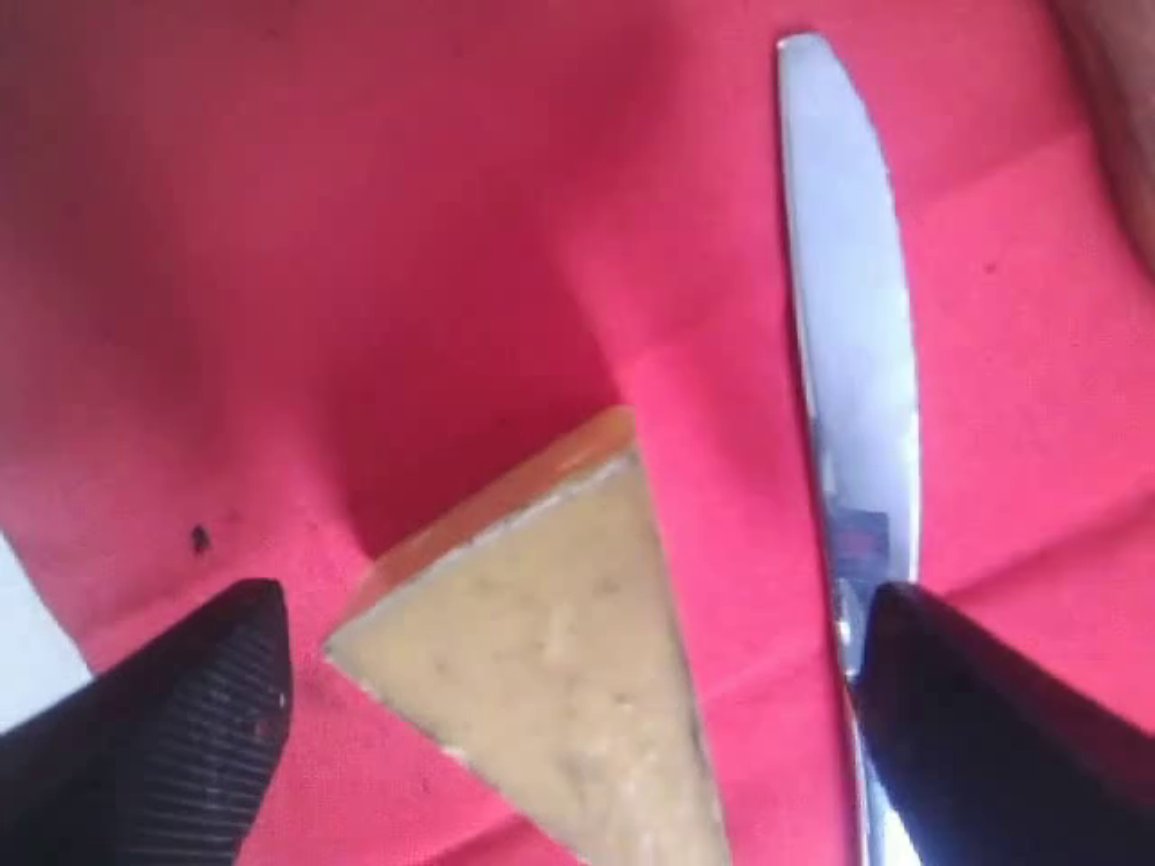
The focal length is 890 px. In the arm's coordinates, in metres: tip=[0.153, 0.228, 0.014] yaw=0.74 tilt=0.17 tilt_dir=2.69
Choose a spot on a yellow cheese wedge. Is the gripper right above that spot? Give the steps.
Yellow cheese wedge: at (515, 630)
Spot straight below the gripper: (569, 634)
Gap right in the image ≈ -0.007 m
Gap up in the image ≈ 0.003 m
Image right, in the arm's axes = (cos(yaw), sin(yaw)) = (cos(0.74), sin(0.74)) = (0.738, 0.674)
Image up, in the arm's axes = (-sin(yaw), cos(yaw)) = (-0.674, 0.738)
Move = gap right · image right + gap up · image up = -0.007 · (0.738, 0.674) + 0.003 · (-0.674, 0.738) = (-0.007, -0.003) m
New position = tip + move = (0.153, 0.228) + (-0.007, -0.003) = (0.146, 0.225) m
Distance to move = √((-0.007)² + (-0.003)²) = 0.008 m
Lined up (within 0.02 m)? 0.008 < 0.02, so yes
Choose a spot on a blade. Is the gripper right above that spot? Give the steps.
Blade: at (852, 305)
Spot straight below the gripper: (569, 634)
Gap right in the image ≈ 0.041 m
Gap up in the image ≈ 0.042 m
Image right, in the arm's axes = (cos(yaw), sin(yaw)) = (cos(0.74), sin(0.74)) = (0.738, 0.674)
Image up, in the arm's axes = (-sin(yaw), cos(yaw)) = (-0.674, 0.738)
Move = gap right · image right + gap up · image up = 0.041 · (0.738, 0.674) + 0.042 · (-0.674, 0.738) = (0.002, 0.059) m
New position = tip + move = (0.153, 0.228) + (0.002, 0.059) = (0.155, 0.287) m
Distance to move = √(0.002² + 0.059²) = 0.059 m
Lined up (within 0.02 m)? 0.059 ≥ 0.02, so no
